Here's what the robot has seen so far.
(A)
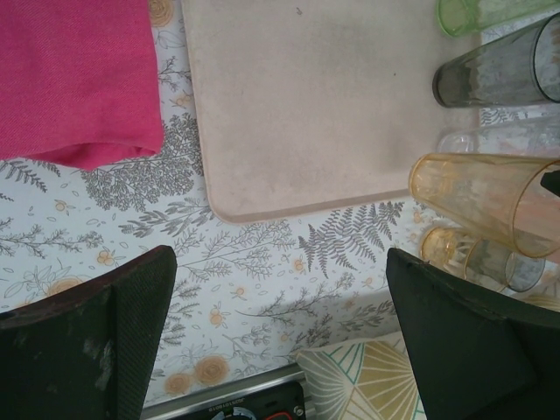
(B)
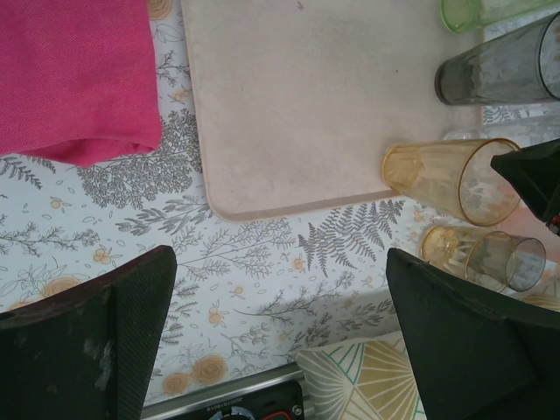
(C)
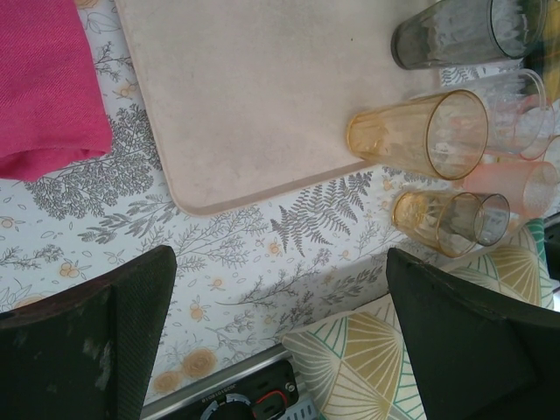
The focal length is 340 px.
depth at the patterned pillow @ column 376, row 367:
0.373 m
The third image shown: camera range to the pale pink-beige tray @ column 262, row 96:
0.376 m
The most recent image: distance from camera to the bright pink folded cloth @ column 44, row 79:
0.264 m
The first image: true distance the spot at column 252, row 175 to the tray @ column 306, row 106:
0.102 m
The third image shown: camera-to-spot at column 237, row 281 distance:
0.410 m
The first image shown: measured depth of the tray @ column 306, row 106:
0.397 m
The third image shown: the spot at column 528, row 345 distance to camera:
0.064 m
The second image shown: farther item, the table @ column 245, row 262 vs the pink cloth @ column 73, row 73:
The table
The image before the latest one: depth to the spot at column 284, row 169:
0.395 m
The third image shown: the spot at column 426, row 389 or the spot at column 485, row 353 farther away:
The spot at column 426, row 389
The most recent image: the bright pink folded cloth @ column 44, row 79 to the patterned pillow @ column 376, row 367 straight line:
0.415 m
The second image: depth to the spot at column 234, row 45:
0.355 m
